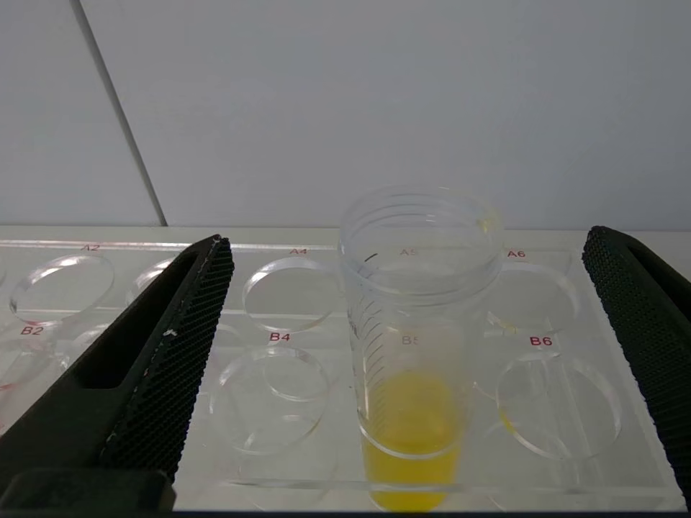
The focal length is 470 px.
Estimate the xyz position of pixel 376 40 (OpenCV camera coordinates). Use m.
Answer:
(0.014, -0.097, 0.209)

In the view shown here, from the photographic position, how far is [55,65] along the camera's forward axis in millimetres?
229

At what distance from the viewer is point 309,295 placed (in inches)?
9.22

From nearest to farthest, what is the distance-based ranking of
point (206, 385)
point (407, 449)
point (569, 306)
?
point (407, 449)
point (206, 385)
point (569, 306)

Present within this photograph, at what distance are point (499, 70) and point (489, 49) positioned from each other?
1.1 centimetres

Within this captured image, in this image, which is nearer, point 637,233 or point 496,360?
point 496,360

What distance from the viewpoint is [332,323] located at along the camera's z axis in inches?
8.64

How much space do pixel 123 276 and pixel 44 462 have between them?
212mm

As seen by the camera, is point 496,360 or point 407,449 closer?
point 407,449

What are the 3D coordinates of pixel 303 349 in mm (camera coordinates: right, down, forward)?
(-18, 40, 208)

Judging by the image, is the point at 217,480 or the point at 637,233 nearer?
the point at 217,480

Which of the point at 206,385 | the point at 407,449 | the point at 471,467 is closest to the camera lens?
the point at 407,449

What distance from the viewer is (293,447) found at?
0.575 ft

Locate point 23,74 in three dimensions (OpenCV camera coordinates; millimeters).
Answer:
(-154, -89, 234)

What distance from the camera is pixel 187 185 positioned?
270mm

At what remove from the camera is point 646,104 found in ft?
0.716

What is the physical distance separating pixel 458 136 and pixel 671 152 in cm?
11.3

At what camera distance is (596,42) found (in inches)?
7.95

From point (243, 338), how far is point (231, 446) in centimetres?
5.2

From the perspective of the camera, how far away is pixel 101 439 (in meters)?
0.068

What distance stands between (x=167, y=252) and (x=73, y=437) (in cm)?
21.5

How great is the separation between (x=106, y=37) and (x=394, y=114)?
136mm

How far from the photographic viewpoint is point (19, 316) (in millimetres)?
242
